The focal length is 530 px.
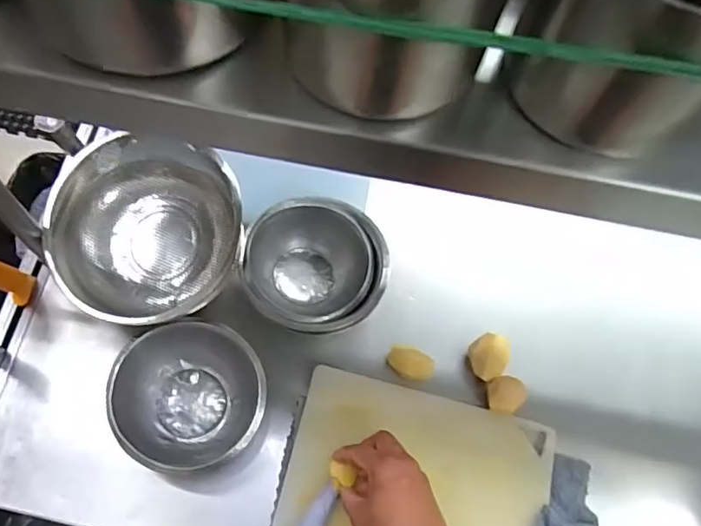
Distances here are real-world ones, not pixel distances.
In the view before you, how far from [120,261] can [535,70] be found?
1.682 feet

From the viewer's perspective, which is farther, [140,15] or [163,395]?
[163,395]

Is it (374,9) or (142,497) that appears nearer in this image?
(374,9)

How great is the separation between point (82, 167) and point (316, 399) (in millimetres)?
388

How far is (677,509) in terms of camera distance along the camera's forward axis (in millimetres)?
765

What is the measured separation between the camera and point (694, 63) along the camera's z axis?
26.3 cm

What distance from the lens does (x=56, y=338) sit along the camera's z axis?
0.63 m

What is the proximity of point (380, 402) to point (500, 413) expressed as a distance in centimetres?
14.0

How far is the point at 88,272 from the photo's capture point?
1.932 ft

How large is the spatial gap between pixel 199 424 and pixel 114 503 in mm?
133

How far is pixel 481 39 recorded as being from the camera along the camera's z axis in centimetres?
27.5

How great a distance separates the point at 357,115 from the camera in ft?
1.04

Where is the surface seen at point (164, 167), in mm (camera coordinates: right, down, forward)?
(-232, -114, 644)

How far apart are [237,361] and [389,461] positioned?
0.669ft

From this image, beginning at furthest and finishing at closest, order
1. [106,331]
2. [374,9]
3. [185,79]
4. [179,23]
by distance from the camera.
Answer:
[106,331]
[185,79]
[179,23]
[374,9]

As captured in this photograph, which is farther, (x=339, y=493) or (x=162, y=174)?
(x=162, y=174)

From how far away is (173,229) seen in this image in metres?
0.66

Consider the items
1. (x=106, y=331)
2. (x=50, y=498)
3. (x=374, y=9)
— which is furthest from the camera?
(x=106, y=331)

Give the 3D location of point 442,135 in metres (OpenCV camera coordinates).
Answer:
(0.053, -0.075, 0.346)

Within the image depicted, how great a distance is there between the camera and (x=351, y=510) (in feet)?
1.69

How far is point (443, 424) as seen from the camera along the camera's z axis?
24.80 inches

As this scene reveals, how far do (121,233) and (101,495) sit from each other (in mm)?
316

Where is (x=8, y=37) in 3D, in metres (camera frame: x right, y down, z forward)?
(-0.210, -0.136, 0.318)
